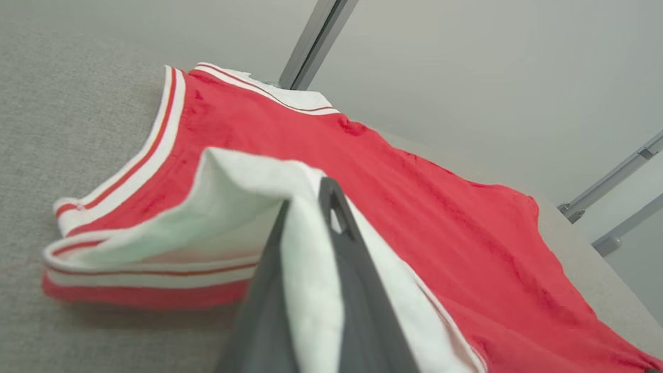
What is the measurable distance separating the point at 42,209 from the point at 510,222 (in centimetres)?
41.6

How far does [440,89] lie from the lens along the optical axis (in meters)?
0.758

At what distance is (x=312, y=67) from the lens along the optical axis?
0.671 meters

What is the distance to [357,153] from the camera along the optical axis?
1.109ft

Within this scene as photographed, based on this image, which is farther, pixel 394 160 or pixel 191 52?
pixel 191 52

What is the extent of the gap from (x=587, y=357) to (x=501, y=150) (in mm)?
744

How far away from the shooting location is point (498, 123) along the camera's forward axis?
2.817 feet

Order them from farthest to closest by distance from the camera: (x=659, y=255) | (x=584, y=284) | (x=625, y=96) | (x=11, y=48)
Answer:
(x=659, y=255) > (x=625, y=96) > (x=584, y=284) > (x=11, y=48)

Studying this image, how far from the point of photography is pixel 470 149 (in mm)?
906

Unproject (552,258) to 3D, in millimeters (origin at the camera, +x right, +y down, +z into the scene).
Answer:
(239, 78, 381)

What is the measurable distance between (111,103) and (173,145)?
5.7 cm

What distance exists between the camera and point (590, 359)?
27.0 centimetres

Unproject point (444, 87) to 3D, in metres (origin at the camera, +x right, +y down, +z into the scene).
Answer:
(0.248, -0.217, 0.757)

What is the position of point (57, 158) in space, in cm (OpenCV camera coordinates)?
(-14.6, -1.5, 17.9)

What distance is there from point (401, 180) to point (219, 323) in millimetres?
222

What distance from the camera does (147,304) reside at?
149mm

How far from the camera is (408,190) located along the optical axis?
1.073ft

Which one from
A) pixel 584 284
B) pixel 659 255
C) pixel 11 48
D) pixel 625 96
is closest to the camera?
pixel 11 48

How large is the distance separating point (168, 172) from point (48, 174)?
0.057 metres

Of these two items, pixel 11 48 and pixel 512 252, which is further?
pixel 512 252

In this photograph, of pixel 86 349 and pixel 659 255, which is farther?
pixel 659 255

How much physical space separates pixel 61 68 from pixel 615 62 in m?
1.033

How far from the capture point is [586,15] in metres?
0.685
